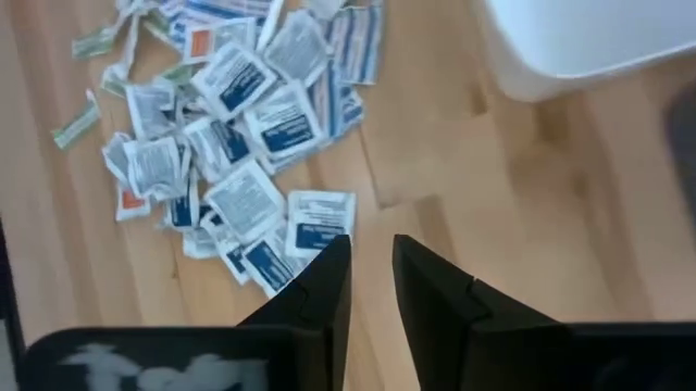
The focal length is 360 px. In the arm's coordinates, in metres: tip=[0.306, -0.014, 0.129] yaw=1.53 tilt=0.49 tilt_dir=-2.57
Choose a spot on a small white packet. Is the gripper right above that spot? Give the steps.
Small white packet: at (245, 199)
Spot straight below the gripper: (423, 230)
Offset right in the picture: about -0.130 m
Offset up in the picture: about 0.022 m
Picture right, in the arm's axes = (cos(yaw), sin(yaw)) = (cos(1.53), sin(1.53)) = (0.041, 0.999)
Picture up, in the arm's axes = (-sin(yaw), cos(yaw)) = (-0.999, 0.041)
Move = offset right * picture right + offset up * picture up = -0.130 * (0.041, 0.999) + 0.022 * (-0.999, 0.041) = (-0.027, -0.129) m
New position = tip + move = (0.306, -0.014) + (-0.027, -0.129) = (0.279, -0.143) m
Length of the move = sqrt((-0.027)^2 + (-0.129)^2) = 0.132 m
Lined up (within 0.02 m)? 0.132 >= 0.02, so no
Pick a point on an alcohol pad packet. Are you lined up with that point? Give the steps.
Alcohol pad packet: at (235, 77)
Spot straight below the gripper: (423, 230)
Offset right in the picture: about -0.132 m
Offset up in the picture: about 0.111 m
Picture right, in the arm's axes = (cos(yaw), sin(yaw)) = (cos(1.53), sin(1.53)) = (0.041, 0.999)
Picture up, in the arm's axes = (-sin(yaw), cos(yaw)) = (-0.999, 0.041)
Move = offset right * picture right + offset up * picture up = -0.132 * (0.041, 0.999) + 0.111 * (-0.999, 0.041) = (-0.116, -0.127) m
New position = tip + move = (0.306, -0.014) + (-0.116, -0.127) = (0.190, -0.141) m
Length of the move = sqrt((-0.116)^2 + (-0.127)^2) = 0.172 m
Lined up (within 0.02 m)? 0.172 >= 0.02, so no
